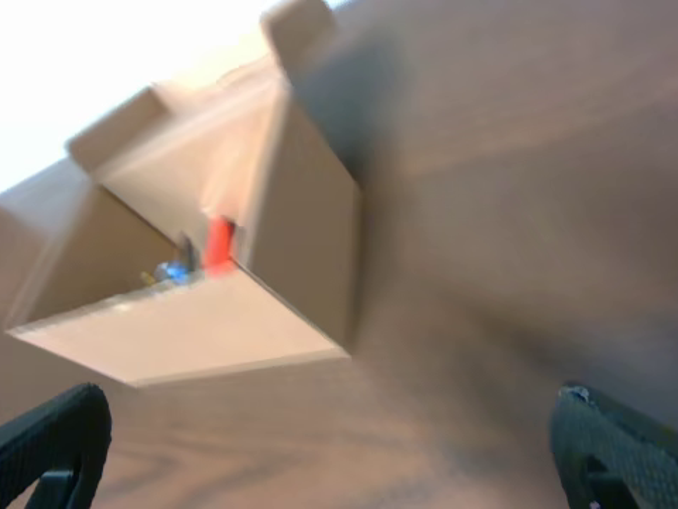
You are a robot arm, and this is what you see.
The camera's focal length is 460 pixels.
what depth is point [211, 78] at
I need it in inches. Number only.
16.4
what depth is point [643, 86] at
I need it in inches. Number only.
10.4
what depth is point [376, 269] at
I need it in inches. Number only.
11.4
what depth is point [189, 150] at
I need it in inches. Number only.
12.5
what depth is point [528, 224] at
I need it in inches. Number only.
10.0
